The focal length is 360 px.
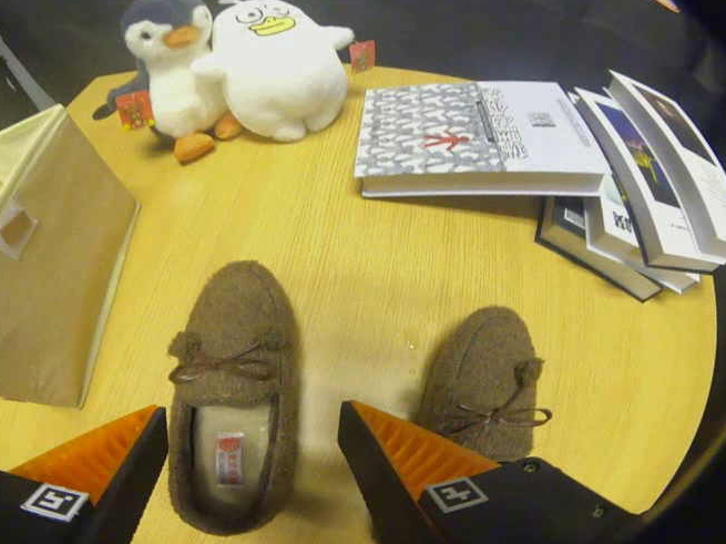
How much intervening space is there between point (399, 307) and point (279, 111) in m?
0.25

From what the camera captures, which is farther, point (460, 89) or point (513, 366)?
point (460, 89)

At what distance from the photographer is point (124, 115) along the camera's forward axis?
29.3 cm

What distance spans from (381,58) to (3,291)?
2.151ft

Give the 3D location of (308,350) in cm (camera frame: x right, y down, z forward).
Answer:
(-4.0, 7.1, 27.8)

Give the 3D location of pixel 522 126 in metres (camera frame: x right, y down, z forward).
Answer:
(0.171, -0.158, 0.313)

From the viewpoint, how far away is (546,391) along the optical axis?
0.864 feet

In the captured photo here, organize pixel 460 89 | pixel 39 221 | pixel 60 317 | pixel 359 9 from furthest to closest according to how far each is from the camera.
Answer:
pixel 359 9 → pixel 460 89 → pixel 60 317 → pixel 39 221

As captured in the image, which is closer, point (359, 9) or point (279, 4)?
point (279, 4)

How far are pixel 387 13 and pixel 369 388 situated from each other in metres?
0.62

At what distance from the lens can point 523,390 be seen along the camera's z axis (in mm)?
202

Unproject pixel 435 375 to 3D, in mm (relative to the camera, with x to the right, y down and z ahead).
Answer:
(52, 78, 237)

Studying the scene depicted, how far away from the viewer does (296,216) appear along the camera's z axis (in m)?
0.34

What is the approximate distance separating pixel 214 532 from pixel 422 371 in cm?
19.5

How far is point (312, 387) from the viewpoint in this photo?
0.26 m

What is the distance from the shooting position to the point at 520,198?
1.157 feet

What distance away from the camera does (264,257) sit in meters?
0.32

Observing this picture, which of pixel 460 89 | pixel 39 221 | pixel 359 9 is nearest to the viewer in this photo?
pixel 39 221

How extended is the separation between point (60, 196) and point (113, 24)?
590mm

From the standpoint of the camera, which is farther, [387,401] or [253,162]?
[253,162]

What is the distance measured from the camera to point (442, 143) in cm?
32.2

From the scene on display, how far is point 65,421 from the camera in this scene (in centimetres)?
22.6

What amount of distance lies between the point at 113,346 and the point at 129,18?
0.38 metres
